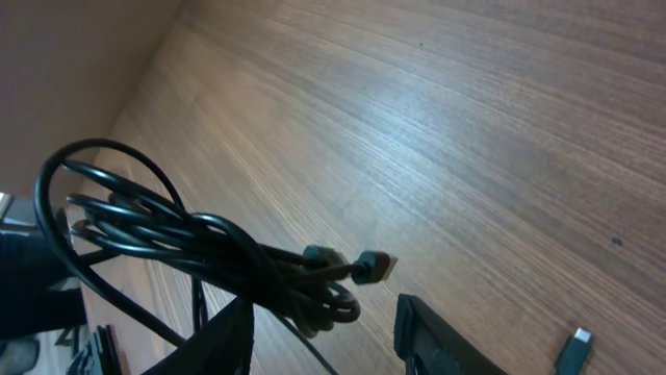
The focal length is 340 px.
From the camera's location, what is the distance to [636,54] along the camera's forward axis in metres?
0.23

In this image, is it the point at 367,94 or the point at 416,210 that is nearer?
the point at 416,210

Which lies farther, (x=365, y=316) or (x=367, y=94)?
(x=367, y=94)

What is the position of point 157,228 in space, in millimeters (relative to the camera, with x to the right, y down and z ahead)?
(-51, 12, 100)

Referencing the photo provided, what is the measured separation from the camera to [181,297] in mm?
455

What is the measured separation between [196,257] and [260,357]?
301 millimetres

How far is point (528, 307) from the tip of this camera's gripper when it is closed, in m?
0.20

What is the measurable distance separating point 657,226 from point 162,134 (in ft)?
2.13

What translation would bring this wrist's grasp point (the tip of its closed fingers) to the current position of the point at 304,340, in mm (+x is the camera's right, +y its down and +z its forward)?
(-24, 113, 230)

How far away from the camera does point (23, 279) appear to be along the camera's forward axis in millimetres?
1170

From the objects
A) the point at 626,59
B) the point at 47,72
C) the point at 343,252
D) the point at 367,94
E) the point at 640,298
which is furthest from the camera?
the point at 47,72

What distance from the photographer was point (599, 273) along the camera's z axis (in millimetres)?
216

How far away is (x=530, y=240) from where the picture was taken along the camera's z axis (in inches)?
9.55

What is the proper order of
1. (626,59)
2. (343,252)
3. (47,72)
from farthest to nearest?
1. (47,72)
2. (343,252)
3. (626,59)

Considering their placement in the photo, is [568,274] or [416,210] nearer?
[568,274]

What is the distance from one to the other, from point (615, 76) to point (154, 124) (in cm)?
66.2

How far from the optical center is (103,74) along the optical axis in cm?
68.2

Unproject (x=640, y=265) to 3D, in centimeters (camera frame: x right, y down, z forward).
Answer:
(19.2, 4.8, 20.6)

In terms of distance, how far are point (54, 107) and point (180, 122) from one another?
0.31 meters

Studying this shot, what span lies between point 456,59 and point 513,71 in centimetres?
5.3

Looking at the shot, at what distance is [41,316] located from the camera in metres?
1.27

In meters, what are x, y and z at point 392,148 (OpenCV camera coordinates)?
(0.061, -0.037, 0.326)

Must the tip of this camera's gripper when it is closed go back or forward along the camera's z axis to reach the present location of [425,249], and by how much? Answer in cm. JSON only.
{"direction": "forward", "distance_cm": 18.9}

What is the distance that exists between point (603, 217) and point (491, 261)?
0.08m

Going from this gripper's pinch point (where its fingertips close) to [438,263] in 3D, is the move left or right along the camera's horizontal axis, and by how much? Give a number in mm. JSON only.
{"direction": "right", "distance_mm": 89}

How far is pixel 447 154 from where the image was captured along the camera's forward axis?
11.55 inches

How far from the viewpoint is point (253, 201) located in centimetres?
42.0
